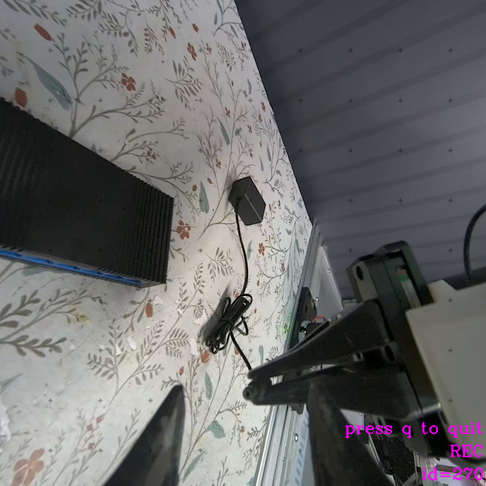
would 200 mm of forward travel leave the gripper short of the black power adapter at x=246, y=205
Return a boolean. true
